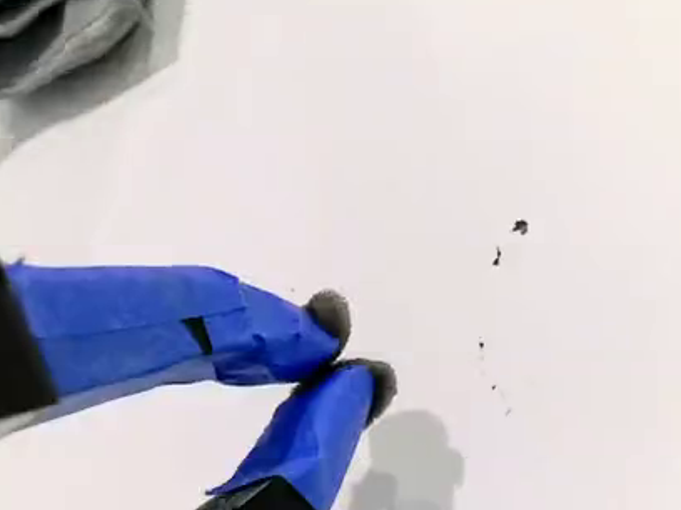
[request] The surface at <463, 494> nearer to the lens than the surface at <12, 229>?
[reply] yes
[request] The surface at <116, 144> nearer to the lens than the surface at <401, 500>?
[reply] no
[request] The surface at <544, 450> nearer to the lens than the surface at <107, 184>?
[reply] yes
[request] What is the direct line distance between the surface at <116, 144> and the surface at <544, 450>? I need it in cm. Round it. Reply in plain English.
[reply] They're about 19 cm apart.
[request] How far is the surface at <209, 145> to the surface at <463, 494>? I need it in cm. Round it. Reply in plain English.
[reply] That's roughly 14 cm.
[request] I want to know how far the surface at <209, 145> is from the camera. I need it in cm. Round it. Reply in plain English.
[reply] Approximately 24 cm.
